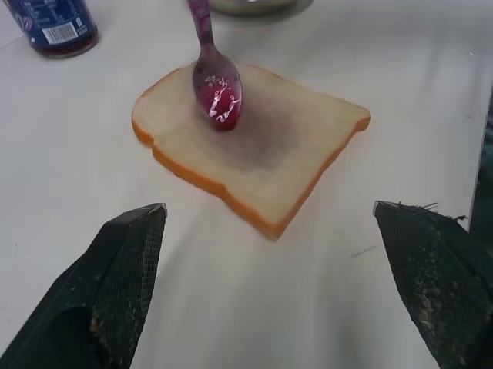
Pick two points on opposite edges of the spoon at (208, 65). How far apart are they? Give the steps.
True span ≈ 2.2 cm
Opposite edges: (193, 68), (230, 61)
Span in the image = √((230 - 193)² + (68 - 61)²) = 38 px
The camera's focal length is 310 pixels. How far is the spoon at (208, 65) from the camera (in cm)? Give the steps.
Depth = focal length × true span / span in the image = 310 × 2.2 / 38 = 17.9 cm
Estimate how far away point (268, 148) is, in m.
0.178
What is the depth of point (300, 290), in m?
0.139
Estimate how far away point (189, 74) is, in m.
0.224
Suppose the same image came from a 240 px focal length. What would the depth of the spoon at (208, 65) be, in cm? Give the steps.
Depth = focal length × true span / span in the image = 240 × 2.2 / 38 = 13.9 cm
